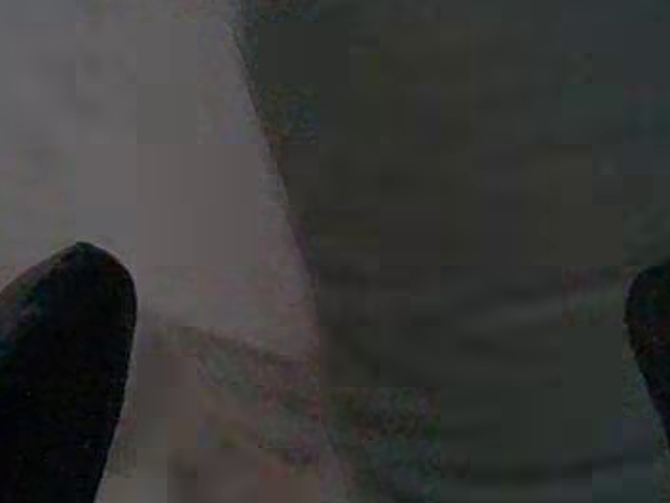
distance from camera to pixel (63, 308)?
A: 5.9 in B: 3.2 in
B
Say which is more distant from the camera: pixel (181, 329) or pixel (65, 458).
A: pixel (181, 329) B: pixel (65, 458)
A
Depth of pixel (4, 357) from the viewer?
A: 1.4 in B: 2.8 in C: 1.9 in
B
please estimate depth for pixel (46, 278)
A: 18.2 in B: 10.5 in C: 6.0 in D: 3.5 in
D
